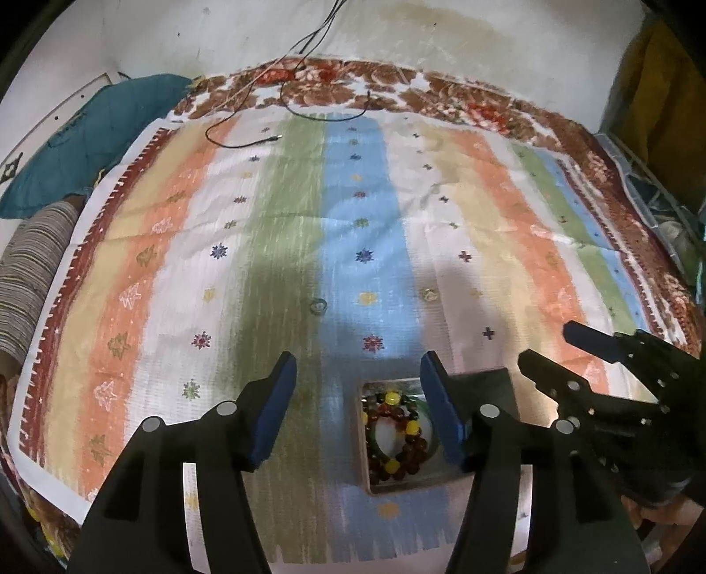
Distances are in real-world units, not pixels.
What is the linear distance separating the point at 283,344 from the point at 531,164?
0.75 metres

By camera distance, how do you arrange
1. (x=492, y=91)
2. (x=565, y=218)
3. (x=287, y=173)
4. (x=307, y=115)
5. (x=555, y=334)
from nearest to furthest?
(x=555, y=334), (x=287, y=173), (x=565, y=218), (x=307, y=115), (x=492, y=91)

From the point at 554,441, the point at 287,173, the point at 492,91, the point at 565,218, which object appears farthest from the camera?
the point at 492,91

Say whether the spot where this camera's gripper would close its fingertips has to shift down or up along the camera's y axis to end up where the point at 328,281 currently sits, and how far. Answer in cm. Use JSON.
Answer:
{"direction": "up", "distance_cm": 4.7}

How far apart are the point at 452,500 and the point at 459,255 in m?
0.30

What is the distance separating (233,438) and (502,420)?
83 mm

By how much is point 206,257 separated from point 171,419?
0.20 metres

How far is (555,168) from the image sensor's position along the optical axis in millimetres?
594

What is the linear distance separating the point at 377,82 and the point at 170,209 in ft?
2.30

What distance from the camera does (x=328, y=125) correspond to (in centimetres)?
51.9

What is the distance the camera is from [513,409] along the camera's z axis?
192 mm

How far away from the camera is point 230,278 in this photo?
0.30 m

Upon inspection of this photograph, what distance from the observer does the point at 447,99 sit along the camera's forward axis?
651 mm

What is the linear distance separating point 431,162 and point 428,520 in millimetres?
564

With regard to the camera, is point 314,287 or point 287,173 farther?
point 287,173

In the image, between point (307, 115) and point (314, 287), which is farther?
point (307, 115)

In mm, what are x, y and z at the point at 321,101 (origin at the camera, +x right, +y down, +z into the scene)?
(-96, -506, 590)

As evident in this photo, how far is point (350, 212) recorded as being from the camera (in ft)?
1.24

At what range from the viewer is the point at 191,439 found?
0.209 feet

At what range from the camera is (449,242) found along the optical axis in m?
0.36

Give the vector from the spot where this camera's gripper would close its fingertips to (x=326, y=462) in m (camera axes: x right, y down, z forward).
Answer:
(-0.028, 0.120, 0.079)

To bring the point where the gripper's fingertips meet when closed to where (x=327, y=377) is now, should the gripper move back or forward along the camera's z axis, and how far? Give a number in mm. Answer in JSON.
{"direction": "forward", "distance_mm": 126}

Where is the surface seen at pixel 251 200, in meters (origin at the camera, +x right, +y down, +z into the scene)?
(-0.162, -0.140, 0.377)

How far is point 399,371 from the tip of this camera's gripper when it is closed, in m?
0.15

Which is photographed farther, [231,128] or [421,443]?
[231,128]

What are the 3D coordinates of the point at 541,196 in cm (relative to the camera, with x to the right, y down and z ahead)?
(42.8, -22.2, 49.7)

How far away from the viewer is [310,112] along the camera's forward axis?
55.4cm
